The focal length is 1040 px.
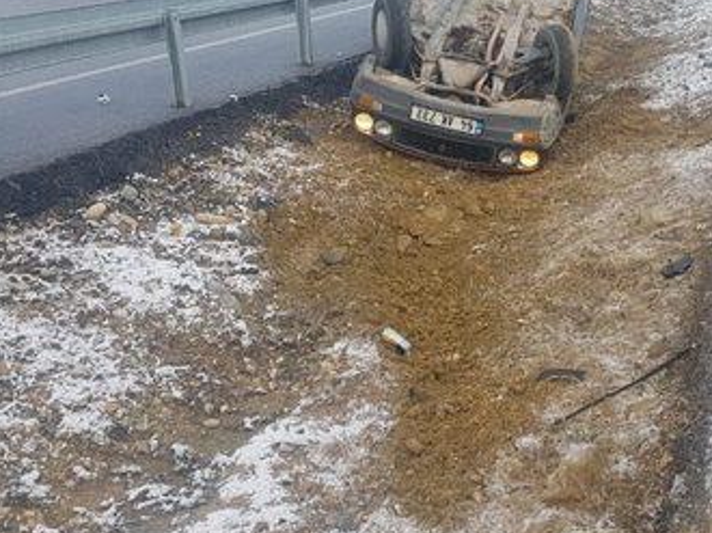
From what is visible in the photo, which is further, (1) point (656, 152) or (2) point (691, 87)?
(2) point (691, 87)

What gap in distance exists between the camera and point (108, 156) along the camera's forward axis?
6885 millimetres

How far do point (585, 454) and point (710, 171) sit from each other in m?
3.50

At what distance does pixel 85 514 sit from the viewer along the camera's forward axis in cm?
405

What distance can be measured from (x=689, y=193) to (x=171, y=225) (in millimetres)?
3204

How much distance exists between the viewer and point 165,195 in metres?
6.56

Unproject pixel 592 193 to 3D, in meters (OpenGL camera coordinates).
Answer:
(1.65, 0.51, -7.15)

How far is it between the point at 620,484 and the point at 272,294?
2.67 meters

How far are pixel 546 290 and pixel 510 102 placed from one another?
271 cm

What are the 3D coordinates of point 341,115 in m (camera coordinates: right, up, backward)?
(-0.12, 1.33, -9.08)

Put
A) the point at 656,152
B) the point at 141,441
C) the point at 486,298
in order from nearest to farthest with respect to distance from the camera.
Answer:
the point at 141,441 < the point at 486,298 < the point at 656,152

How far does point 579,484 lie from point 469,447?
0.64 meters

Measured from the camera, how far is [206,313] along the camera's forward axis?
541 cm

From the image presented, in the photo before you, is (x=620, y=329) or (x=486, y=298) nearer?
(x=620, y=329)

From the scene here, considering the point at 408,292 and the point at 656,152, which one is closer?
the point at 408,292

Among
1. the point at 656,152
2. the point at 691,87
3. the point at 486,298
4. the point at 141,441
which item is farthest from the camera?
the point at 691,87

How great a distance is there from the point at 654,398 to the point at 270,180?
3839 millimetres

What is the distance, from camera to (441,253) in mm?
6556

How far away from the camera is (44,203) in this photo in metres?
6.06

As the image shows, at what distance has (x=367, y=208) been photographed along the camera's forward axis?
23.5 feet

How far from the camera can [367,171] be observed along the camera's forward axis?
308 inches

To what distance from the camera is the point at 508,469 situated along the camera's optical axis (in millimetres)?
3912

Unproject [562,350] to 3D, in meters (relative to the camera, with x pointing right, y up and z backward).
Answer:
(0.95, -0.39, -4.78)
